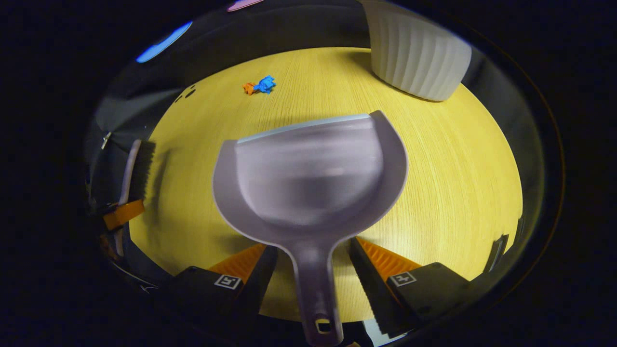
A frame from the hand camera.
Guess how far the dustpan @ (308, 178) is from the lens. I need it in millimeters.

168 mm.

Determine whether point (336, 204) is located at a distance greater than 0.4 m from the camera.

Nope.

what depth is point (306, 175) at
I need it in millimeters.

169 mm.

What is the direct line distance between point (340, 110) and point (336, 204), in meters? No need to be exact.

0.16 m.

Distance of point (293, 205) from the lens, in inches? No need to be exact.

6 in.

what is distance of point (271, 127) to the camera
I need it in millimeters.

215 mm.

